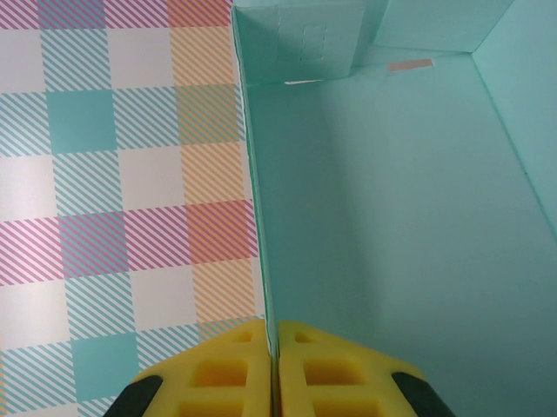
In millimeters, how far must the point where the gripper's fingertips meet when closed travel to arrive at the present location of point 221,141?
445

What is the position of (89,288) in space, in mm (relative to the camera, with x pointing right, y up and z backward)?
(-261, -112, -480)

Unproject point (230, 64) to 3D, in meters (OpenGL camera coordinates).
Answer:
(-0.065, 0.218, -0.511)

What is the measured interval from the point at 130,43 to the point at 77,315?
1.303ft

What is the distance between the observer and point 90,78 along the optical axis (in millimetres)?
483

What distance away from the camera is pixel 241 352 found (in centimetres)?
7.4

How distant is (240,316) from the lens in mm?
510

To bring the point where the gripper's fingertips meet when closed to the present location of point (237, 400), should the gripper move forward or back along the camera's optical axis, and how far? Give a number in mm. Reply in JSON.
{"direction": "back", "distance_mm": 35}

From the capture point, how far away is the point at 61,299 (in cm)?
47.4

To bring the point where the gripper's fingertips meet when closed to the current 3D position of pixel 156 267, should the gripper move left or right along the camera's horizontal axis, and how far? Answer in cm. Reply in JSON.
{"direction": "left", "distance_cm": 17.1}

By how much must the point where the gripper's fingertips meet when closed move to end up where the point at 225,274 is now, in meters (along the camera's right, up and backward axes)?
(-0.072, -0.061, -0.415)

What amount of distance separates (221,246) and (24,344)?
0.985ft

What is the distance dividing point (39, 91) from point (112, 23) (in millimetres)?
141

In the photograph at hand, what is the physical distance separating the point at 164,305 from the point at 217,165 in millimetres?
218

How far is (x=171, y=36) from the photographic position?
50.0 cm

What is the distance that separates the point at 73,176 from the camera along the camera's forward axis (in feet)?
1.57

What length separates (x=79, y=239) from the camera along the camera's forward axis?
47.9 centimetres

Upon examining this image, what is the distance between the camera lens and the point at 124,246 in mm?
487

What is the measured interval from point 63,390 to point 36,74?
1.461ft

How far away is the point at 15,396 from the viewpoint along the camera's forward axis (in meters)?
0.47

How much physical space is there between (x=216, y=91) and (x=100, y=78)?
16.5cm

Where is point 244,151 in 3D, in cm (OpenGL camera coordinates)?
(-4.4, 8.7, -51.3)
